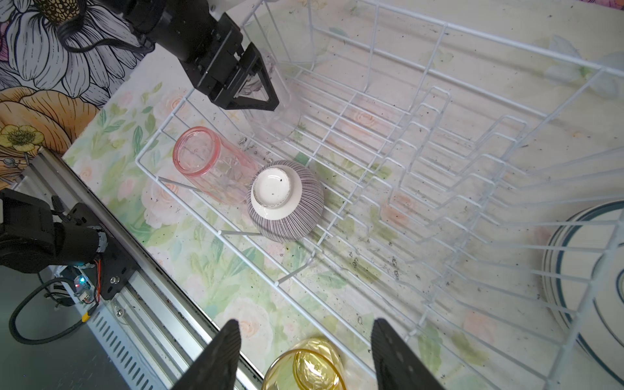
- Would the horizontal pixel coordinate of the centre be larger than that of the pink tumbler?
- Yes.
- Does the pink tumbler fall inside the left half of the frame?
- Yes.
